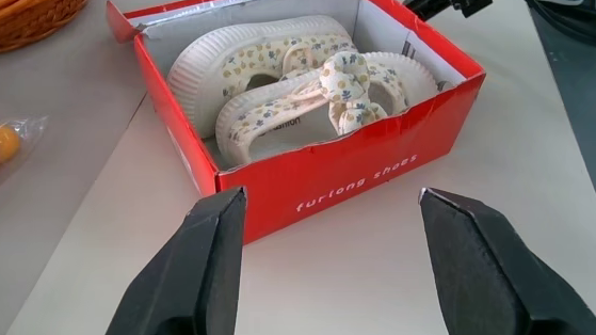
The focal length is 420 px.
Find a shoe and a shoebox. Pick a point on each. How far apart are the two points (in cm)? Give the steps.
Shoe: pixel (276, 118), depth ~ 26.9 cm
Shoebox: pixel (293, 185), depth ~ 25.0 cm
Gap in the image plane ~ 4.4 cm
Depth gap = 26.9 - 25.0 = 1.9 cm
Distance = sqrt(gap in the image plane**2 + depth gap**2) = sqrt(4.4**2 + 1.9**2) = 4.8 cm
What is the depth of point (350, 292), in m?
0.26
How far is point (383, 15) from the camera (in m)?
0.35
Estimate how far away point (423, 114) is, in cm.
26.5
